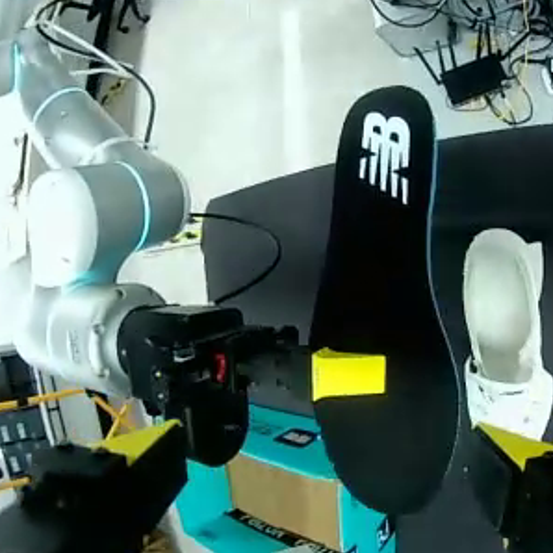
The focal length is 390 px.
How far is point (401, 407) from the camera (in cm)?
20.7
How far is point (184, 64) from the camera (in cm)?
198.9
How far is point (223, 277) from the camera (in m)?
0.733
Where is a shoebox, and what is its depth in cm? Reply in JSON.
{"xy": [273, 509], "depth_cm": 70.5}
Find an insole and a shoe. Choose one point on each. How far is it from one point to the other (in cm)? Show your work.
Insole: pixel (390, 440), depth ≈ 21.0 cm
Shoe: pixel (509, 385), depth ≈ 30.7 cm
Offset across the image ≈ 12.2 cm
Depth offset = 30.7 − 21.0 = 9.7 cm
Distance = √(offset across the image² + depth offset²) = √(12.2² + 9.7²) = 15.6 cm
